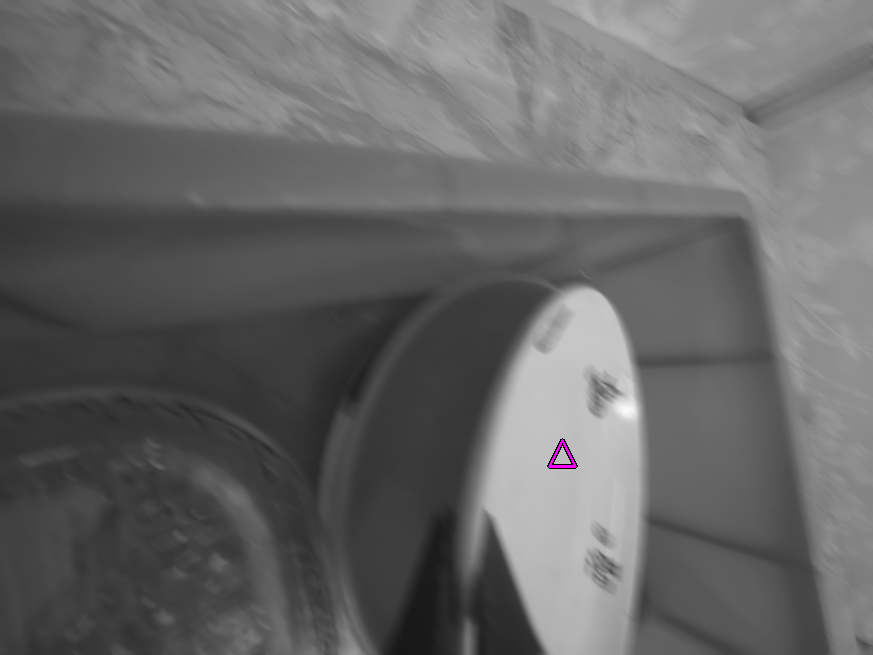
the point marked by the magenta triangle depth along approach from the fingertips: 51 mm
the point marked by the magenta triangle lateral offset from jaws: right 40 mm
